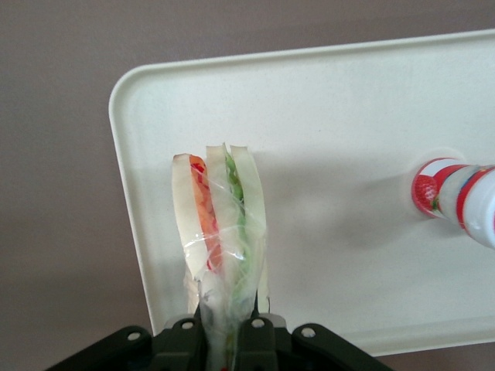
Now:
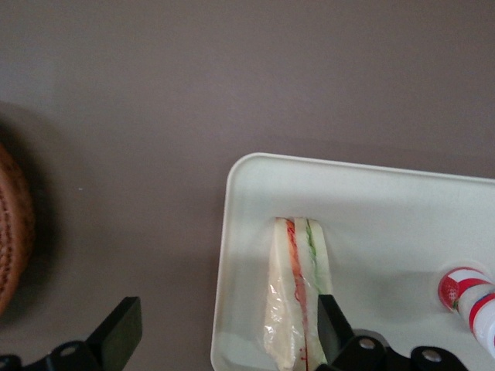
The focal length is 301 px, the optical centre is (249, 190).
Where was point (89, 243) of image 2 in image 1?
out of view
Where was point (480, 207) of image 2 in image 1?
[440, 78]
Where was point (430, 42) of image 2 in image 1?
out of view
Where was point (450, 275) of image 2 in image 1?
[422, 172]
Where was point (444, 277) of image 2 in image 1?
[415, 176]
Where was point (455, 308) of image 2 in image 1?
[436, 207]
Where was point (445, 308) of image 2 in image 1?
[423, 214]
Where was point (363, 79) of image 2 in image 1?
out of view
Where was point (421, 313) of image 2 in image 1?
[398, 228]
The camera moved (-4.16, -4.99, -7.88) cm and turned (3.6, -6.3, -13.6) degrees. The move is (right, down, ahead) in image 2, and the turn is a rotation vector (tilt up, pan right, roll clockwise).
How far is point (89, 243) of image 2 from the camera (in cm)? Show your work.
Match in image 1: out of view, so can't triangulate
Depth by eye ≈ 35.0 cm
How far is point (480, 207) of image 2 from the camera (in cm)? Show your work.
Match in image 1: (440, 78)
Lens distortion: small
With the camera's turn undone = (440, 78) rotated by (-3.6, 6.3, 13.6) degrees = (507, 145)
Disparity in y = 145 - 207 = -62 px
Pixels from centre = 145 - 190 = -45 px
Depth = (focal length · move down - pixels from centre · move ahead) / disparity = (301 · (-4.99) - (-45) · (-7.88)) / (-62) = (-1501.99 - 354.6) / (-62) = -1856.59 / (-62) = 29.9 cm
